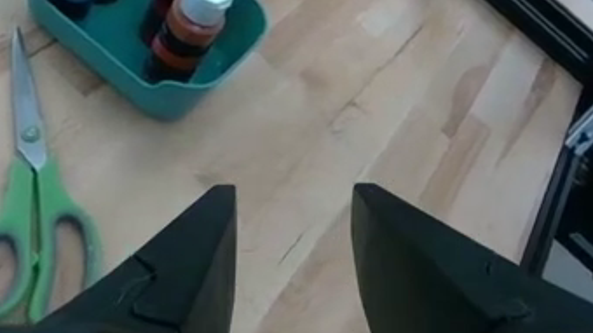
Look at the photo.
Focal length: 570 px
- Gripper needs to face the scissors at 37,206. What's the shift across and up/down? (in cm)
= 12.8 to the left; 10.6 down
- How far apart sideways are the gripper tips and the small teal tray at 110,58, and in what direction? (in cm)
= 9.5 to the left
- how much further forward from the fingertips to the small teal tray at 110,58
(in cm) Leave out the unit.
= 24.2
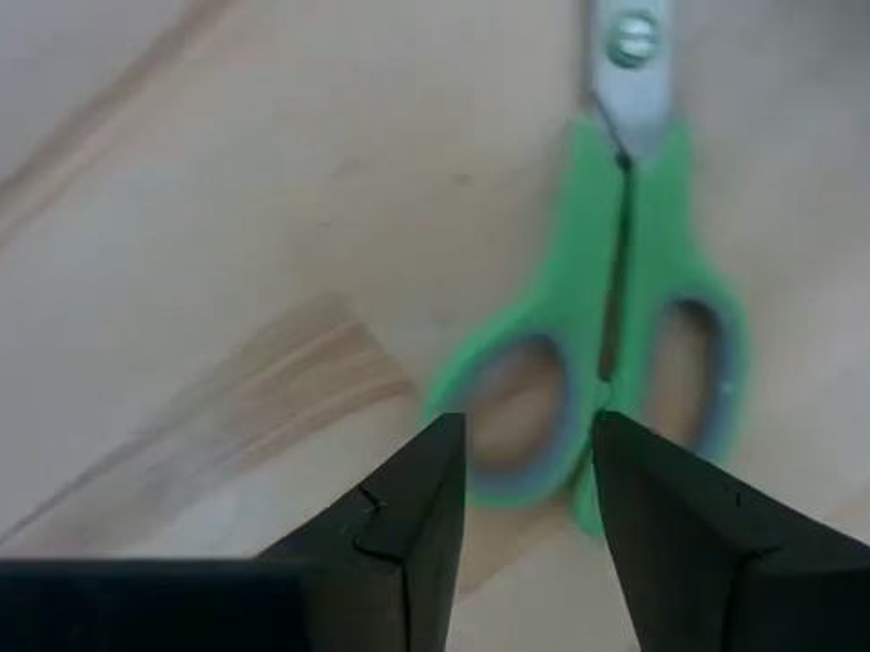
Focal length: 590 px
- Gripper needs to face the green scissors. What's the shift across and up/down? (in cm)
= 2.2 to the right; 2.8 up
- how much further forward from the fingertips to the green scissors
(in cm) Leave out the unit.
= 3.1
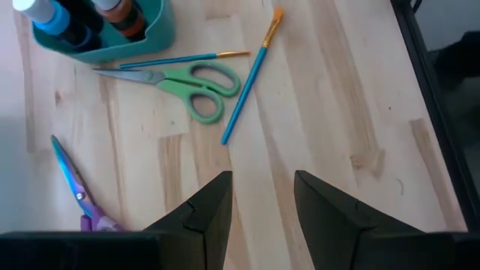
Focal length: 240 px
- Gripper needs to face the green scissors at 175,81. What's the shift across and up/down? (in cm)
= 9.4 to the left; 1.8 up
- how much further forward from the fingertips to the green scissors at 175,81
(in cm) Leave out the unit.
= 21.2
